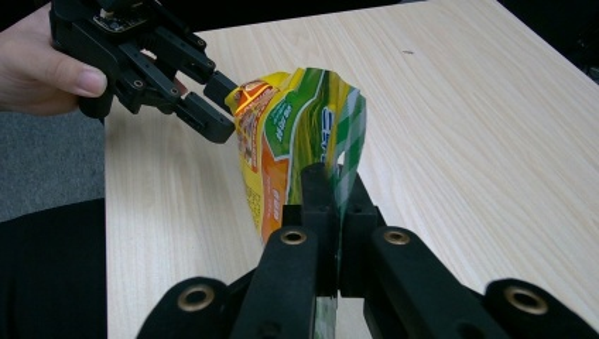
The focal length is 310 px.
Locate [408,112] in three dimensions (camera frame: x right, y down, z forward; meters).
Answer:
(0.127, -0.066, 0.354)

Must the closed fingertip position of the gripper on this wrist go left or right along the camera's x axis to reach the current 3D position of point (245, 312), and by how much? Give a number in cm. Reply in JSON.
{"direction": "left", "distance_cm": 1.8}

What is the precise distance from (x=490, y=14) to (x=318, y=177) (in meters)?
0.539

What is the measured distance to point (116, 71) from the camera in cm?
19.6

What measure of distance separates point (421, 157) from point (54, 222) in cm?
41.4

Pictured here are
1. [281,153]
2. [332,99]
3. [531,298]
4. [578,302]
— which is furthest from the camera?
[578,302]

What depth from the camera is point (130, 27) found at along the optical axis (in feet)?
0.663

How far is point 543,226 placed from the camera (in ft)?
0.938

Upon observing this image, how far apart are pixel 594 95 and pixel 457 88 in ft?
0.589

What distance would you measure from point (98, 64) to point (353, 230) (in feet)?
0.669

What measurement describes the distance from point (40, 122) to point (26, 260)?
3.329 feet

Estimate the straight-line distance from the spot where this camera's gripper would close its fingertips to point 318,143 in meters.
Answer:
0.017

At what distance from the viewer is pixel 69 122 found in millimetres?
1074

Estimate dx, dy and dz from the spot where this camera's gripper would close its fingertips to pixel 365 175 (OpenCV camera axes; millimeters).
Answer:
(57, 0, 192)

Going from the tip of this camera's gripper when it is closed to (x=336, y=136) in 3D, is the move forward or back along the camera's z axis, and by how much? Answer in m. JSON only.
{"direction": "back", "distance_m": 0.018}

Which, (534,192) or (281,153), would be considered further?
(534,192)

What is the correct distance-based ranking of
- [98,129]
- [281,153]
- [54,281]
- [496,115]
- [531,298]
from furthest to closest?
1. [98,129]
2. [496,115]
3. [54,281]
4. [281,153]
5. [531,298]

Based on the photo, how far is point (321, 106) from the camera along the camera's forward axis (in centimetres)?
11.1

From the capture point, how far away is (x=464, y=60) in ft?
1.355

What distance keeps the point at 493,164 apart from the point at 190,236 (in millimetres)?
310

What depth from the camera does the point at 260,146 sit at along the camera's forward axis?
0.143m

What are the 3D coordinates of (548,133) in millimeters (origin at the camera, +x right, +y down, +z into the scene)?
(287, -41, 350)

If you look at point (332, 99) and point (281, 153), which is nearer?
point (332, 99)

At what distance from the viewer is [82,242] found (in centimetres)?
33.1

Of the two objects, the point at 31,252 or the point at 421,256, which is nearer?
the point at 421,256

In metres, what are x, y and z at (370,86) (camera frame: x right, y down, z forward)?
(0.087, -0.100, 0.373)

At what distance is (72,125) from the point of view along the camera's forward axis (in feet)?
3.500
